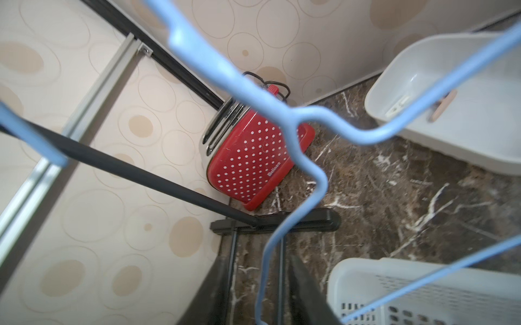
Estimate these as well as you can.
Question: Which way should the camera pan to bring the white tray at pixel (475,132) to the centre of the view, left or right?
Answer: right

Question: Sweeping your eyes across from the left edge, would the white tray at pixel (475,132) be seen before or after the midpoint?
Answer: after

